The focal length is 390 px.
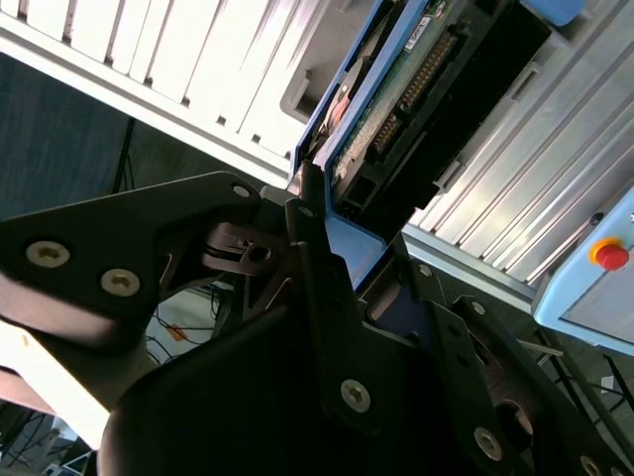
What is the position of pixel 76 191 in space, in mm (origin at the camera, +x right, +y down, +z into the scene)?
(-844, -155, 1372)

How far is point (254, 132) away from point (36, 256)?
1.218 ft

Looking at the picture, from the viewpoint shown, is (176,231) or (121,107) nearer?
(176,231)

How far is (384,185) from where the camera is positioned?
0.132m

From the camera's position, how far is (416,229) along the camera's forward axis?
480 mm

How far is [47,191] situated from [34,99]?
1.067 feet

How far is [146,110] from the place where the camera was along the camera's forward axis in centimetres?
40.5

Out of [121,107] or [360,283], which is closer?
[360,283]

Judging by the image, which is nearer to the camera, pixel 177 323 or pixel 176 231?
pixel 176 231

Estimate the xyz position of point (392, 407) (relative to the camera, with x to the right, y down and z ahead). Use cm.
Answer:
(1.4, 3.2, 7.3)

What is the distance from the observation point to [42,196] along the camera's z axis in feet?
4.548

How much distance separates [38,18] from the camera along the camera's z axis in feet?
1.186

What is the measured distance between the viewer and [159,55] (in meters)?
0.379

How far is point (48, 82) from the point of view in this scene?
3.872 ft

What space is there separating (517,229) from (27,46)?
22.27 inches

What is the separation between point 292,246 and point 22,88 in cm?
148.4

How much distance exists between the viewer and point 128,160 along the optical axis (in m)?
1.188

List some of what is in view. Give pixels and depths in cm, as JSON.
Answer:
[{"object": "disk", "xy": [396, 94], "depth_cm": 12.3}]
